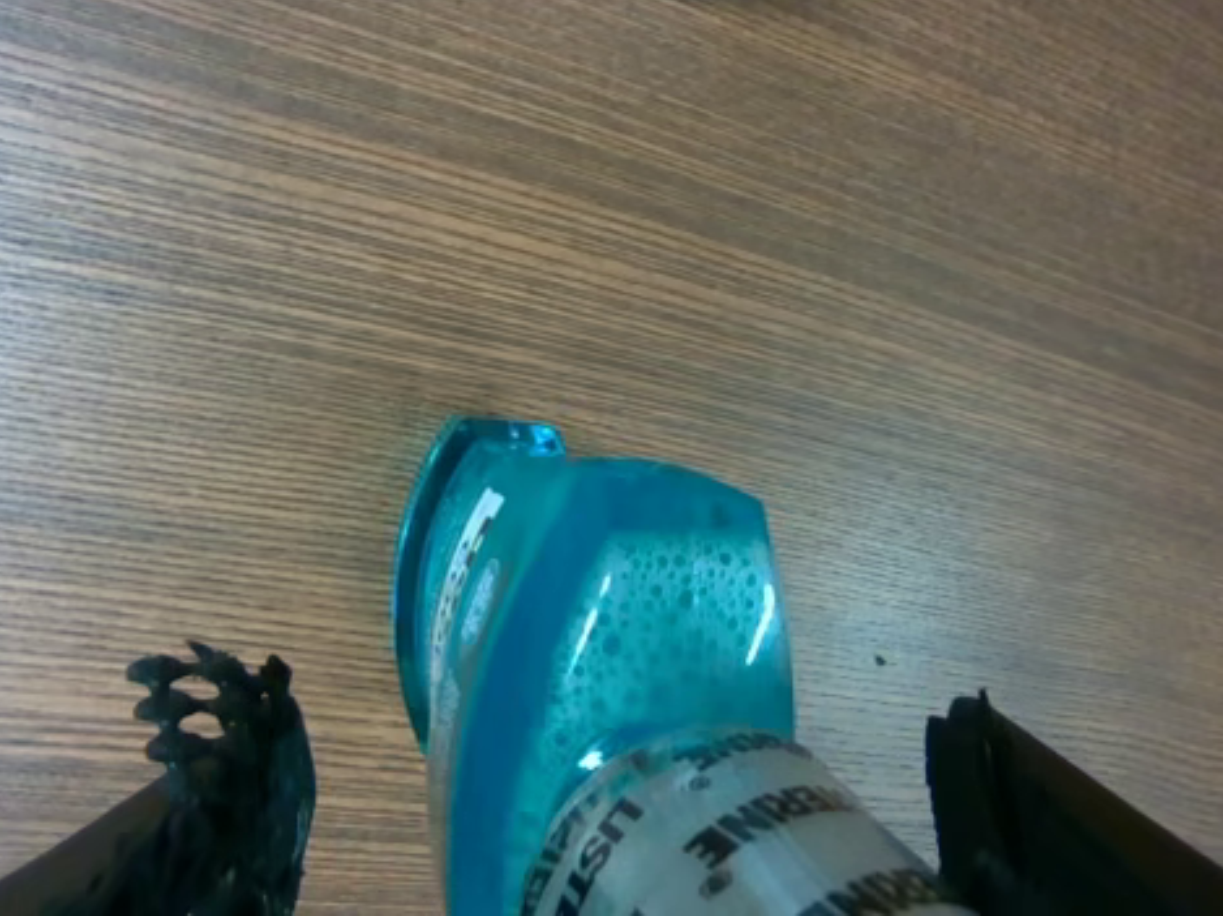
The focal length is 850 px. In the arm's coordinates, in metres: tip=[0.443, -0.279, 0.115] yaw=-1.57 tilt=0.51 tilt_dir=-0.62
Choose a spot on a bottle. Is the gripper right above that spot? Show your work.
Bottle: at (588, 627)
Spot straight below the gripper: (622, 747)
Gap right in the image ~ -0.004 m
Gap up in the image ~ 0.014 m
Image right, in the arm's axes = (cos(yaw), sin(yaw)) = (cos(-1.57), sin(-1.57)) = (0.001, -1.000)
Image up, in the arm's axes = (-sin(yaw), cos(yaw)) = (1.000, 0.001)
Move = gap right * image right + gap up * image up = -0.004 * (0.001, -1.000) + 0.014 * (1.000, 0.001) = (0.014, 0.004) m
New position = tip + move = (0.443, -0.279) + (0.014, 0.004) = (0.457, -0.275) m
Distance to move = sqrt(0.014**2 + 0.004**2) = 0.015 m
Lined up (within 0.02 m)? 0.015 < 0.02, so yes
